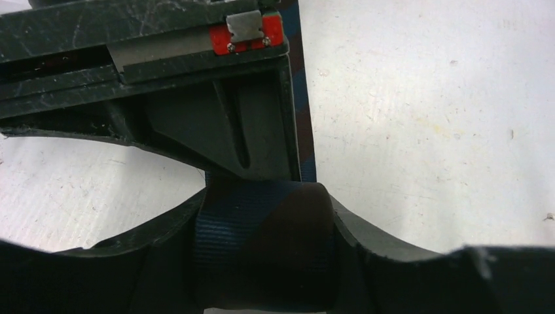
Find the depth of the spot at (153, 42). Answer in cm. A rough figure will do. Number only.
7

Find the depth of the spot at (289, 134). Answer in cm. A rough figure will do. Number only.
10

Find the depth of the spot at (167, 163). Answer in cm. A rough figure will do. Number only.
16

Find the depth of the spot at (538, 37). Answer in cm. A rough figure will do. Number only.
19

